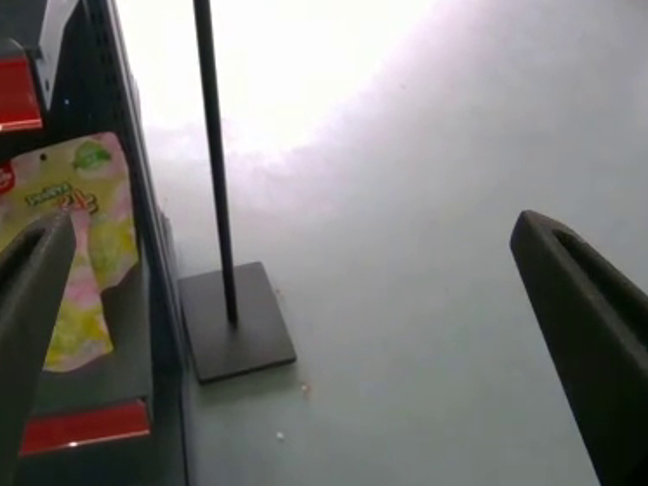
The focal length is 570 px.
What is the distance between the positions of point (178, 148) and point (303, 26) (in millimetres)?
818

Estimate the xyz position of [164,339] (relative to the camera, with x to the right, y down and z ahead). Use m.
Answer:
(-0.291, 0.176, 1.005)

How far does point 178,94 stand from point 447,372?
49.00 inches

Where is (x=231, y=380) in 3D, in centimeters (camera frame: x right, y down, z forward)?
(-19.8, 29.7, 120.1)

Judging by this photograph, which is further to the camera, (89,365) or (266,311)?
(266,311)

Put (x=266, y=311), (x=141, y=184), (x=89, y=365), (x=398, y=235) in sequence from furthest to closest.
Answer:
1. (x=398, y=235)
2. (x=266, y=311)
3. (x=141, y=184)
4. (x=89, y=365)

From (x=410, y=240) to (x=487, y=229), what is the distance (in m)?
0.216

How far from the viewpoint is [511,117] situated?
75.80 inches

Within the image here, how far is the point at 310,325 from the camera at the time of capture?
4.348ft

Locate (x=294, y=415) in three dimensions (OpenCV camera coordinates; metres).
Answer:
(-0.063, 0.357, 1.171)

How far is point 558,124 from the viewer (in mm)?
1927

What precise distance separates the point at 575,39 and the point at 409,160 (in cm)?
99.3

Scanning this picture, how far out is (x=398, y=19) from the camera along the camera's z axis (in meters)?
2.282

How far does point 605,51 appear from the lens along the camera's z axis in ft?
7.275

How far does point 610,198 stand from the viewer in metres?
1.734

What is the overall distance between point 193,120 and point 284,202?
463 millimetres

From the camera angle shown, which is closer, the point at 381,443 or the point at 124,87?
the point at 124,87

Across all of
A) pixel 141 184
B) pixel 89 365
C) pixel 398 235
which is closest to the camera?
pixel 89 365

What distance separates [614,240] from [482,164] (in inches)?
15.85

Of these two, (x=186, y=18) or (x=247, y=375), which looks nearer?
(x=247, y=375)

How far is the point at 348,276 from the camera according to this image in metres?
1.432

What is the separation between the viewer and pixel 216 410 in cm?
115.3

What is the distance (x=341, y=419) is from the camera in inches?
46.50
